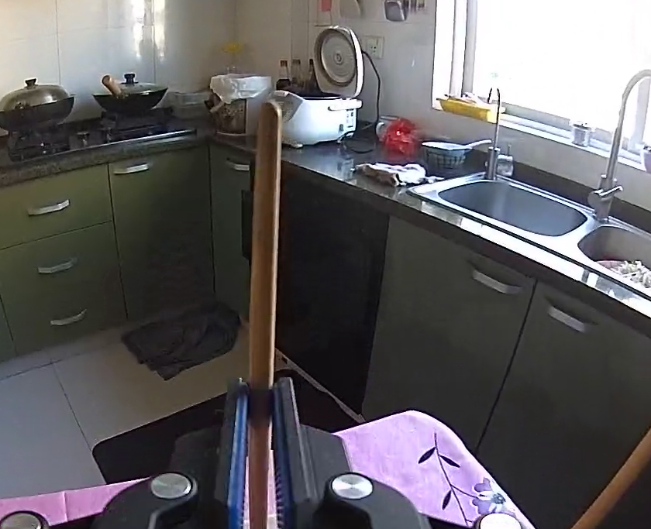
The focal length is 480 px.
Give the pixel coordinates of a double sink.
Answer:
(571, 227)

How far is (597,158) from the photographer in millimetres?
1208

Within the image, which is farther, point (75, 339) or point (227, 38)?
point (227, 38)

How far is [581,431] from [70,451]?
142.2cm

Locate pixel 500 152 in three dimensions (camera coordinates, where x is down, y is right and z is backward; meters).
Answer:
(-0.331, 0.527, -1.330)

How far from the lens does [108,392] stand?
5.058 feet

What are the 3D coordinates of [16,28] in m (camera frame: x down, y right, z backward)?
(-0.994, -1.218, -1.472)

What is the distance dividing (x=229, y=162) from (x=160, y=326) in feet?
2.478

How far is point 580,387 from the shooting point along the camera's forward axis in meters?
0.825

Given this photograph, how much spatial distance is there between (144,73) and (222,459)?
86.84 inches

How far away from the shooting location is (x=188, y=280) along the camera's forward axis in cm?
190.1

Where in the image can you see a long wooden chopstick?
(266, 265)

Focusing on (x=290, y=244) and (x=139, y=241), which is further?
(x=139, y=241)

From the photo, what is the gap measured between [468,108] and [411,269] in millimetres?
678

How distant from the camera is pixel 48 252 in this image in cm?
144.5

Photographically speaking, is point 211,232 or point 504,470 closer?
point 504,470

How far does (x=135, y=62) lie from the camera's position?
1.888m

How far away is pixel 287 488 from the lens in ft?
0.266

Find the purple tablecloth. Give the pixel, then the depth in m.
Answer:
(409,451), 0.529 m

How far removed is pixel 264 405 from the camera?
115 mm
